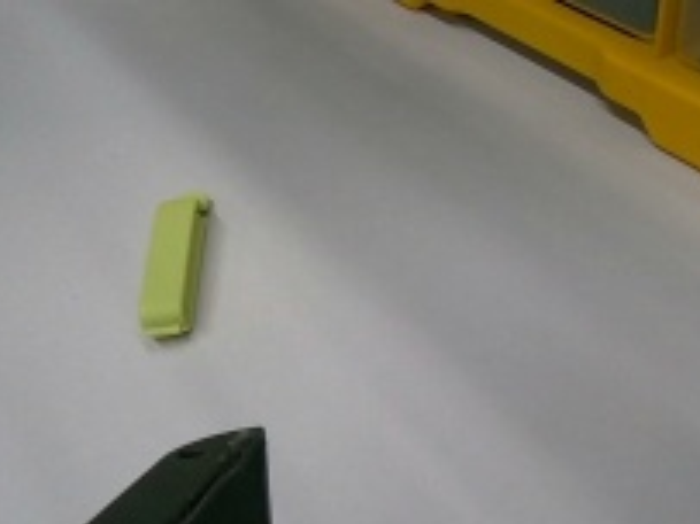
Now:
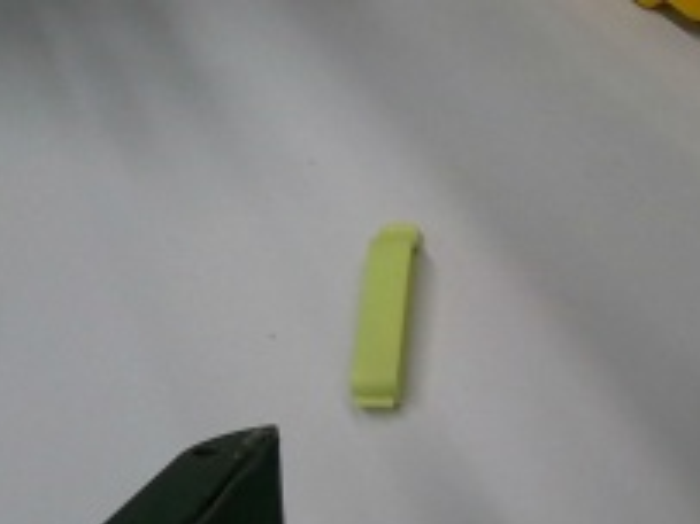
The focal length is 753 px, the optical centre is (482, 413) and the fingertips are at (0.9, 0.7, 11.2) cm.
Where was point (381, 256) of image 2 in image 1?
[167, 217]
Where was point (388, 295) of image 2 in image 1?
[172, 244]
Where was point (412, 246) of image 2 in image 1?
[198, 209]
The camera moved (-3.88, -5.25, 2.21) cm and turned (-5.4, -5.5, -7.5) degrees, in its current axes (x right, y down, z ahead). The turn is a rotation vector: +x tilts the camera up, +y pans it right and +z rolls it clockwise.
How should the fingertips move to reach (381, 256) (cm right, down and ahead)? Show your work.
In image 1: (167, 217)
Lens distortion: small
Corrected for the turn = (167, 217) rotated by (5.4, 5.5, 7.5) degrees = (273, 112)
Disparity in y = 112 - 256 = -144 px
Pixels from centre = 112 - 413 = -301 px
Depth = (focal length × move down - pixels from centre × move ahead) / disparity = (753 × (-5.25) - (-301) × 2.21) / (-144) = (-3953.25 - (-665.21)) / (-144) = -3288.04 / (-144) = 22.8 cm
Right of the camera = (x - centre x) × depth / focal length = (381 - 482) × 22.8 / 753 = -3.1 cm
Down from the camera = (y - centre y) × depth / focal length = (256 - 413) × 22.8 / 753 = -4.8 cm
Offset = (right, down, depth) - fingertips = (-3.1, -4.8, 22.8) - (0.9, 0.7, 11.2) = (-4.0, -5.5, 11.6) cm
Would closing now pinch that exact spot? no
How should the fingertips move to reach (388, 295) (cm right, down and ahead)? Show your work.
In image 1: (172, 244)
Lens distortion: small
Corrected for the turn = (172, 244) rotated by (5.4, 5.5, 7.5) degrees = (275, 140)
Disparity in y = 140 - 295 = -155 px
Pixels from centre = 140 - 413 = -273 px
Depth = (focal length × move down - pixels from centre × move ahead) / disparity = (753 × (-5.25) - (-273) × 2.21) / (-155) = (-3953.25 - (-603.33)) / (-155) = -3349.92 / (-155) = 21.6 cm
Right of the camera = (x - centre x) × depth / focal length = (388 - 482) × 21.6 / 753 = -2.7 cm
Down from the camera = (y - centre y) × depth / focal length = (295 - 413) × 21.6 / 753 = -3.4 cm
Offset = (right, down, depth) - fingertips = (-2.7, -3.4, 21.6) - (0.9, 0.7, 11.2) = (-3.6, -4.1, 10.4) cm
Would closing now pinch that exact spot? no
